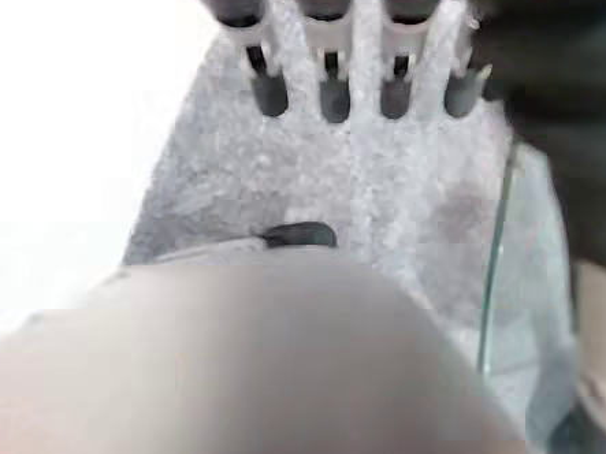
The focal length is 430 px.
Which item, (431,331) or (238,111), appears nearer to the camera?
(431,331)

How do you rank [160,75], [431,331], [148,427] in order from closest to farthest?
1. [148,427]
2. [431,331]
3. [160,75]

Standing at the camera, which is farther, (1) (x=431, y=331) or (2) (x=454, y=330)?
(2) (x=454, y=330)

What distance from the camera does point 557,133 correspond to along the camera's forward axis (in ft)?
0.271

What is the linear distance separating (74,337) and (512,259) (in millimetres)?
658

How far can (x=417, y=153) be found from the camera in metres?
0.662

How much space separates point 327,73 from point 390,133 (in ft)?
1.597

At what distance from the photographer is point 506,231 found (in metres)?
0.662

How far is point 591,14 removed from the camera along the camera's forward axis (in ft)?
0.206

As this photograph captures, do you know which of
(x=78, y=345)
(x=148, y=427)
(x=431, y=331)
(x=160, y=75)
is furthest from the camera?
(x=160, y=75)

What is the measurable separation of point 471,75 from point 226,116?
0.498 metres

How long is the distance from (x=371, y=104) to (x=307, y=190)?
169 mm

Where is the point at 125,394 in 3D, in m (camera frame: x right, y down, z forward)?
(-0.053, 0.051, 0.138)

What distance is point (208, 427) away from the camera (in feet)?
0.425

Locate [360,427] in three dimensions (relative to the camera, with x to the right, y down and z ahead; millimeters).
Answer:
(18, 63, 133)

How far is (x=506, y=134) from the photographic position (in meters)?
0.678

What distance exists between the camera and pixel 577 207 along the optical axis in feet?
0.321

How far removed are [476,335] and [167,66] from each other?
632mm

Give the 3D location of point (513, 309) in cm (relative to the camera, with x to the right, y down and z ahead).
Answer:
(34.8, 13.7, 66.9)

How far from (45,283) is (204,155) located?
282mm

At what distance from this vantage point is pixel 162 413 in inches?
5.23

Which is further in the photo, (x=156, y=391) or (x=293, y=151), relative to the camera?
(x=293, y=151)

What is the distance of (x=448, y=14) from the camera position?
25.62 inches
